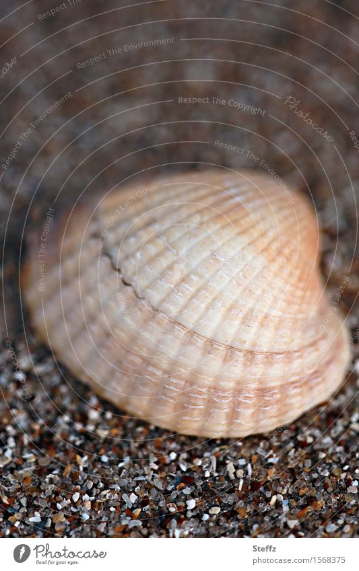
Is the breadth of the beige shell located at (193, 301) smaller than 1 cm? no
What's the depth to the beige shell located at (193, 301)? 7.5 cm
